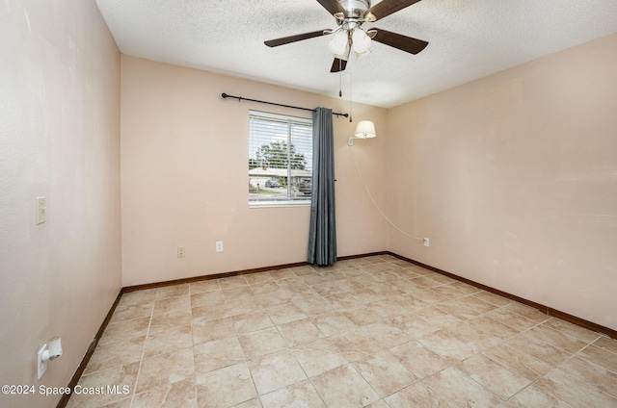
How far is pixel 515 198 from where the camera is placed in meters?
2.65

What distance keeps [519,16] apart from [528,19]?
0.32ft

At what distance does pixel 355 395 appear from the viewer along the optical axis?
1.43 m

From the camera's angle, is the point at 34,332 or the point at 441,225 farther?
the point at 441,225

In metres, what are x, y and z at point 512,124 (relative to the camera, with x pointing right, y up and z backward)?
(2.14, 0.84, -2.66)

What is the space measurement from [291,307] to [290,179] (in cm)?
177

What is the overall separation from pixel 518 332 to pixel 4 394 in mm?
3051

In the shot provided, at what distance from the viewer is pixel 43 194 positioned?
1154mm

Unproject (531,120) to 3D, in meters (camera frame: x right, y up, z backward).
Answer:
(2.21, 0.83, -2.51)

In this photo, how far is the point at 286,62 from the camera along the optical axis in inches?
105

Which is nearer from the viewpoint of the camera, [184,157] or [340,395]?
[340,395]

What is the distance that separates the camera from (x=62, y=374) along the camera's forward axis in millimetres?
1316

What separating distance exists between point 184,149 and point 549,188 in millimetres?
3746

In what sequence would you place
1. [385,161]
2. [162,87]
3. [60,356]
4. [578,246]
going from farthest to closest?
1. [385,161]
2. [162,87]
3. [578,246]
4. [60,356]

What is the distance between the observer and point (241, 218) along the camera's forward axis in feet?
10.6

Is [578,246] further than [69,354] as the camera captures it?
Yes

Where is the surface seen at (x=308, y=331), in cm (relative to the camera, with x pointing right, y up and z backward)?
(0, -103, -205)

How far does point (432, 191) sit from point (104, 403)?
378cm

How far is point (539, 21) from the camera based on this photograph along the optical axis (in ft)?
6.36

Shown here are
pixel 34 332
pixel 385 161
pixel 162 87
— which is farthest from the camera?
pixel 385 161

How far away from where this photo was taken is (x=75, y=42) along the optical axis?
1516 mm

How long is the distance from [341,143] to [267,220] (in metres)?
1.62

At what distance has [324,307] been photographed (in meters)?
2.46
